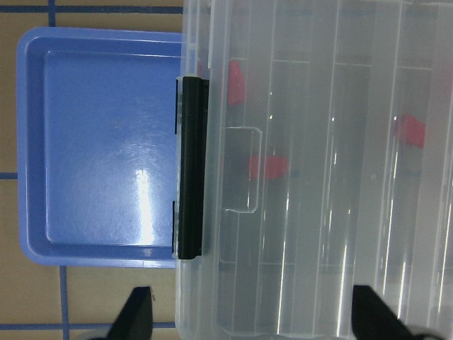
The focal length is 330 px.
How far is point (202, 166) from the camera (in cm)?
32.2
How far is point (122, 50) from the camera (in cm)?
47.0
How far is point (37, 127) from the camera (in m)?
0.470
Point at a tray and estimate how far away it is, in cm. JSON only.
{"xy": [106, 149], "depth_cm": 48.4}
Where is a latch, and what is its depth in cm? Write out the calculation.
Position in the image: (190, 166)
Endpoints: (184, 259), (193, 75)
Span in the image = sqrt((193 - 184)^2 + (259 - 75)^2) = 184 px
Actual span ≈ 17.7 cm
Depth = focal length * actual span / span in the image = 330 * 17.7 / 184 = 31.7 cm
